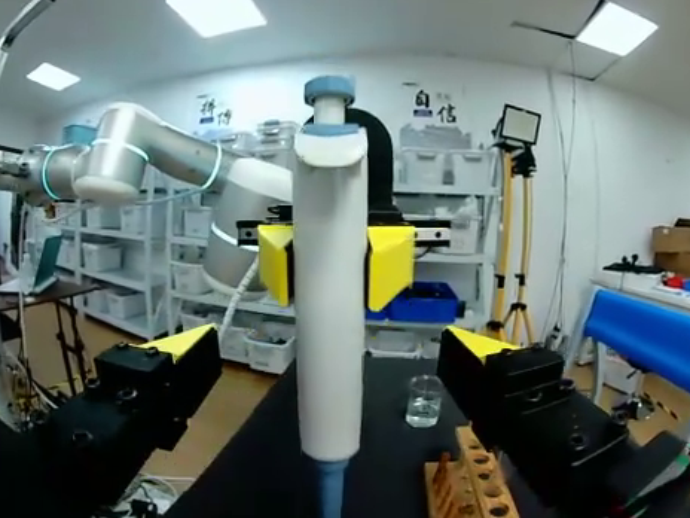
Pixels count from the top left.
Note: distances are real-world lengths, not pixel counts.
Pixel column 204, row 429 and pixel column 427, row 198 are 6.7 ft apart.
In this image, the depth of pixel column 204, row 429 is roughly 4.5 ft.
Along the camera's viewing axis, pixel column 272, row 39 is 6.9 ft out.
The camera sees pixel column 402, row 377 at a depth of 2.3 ft.
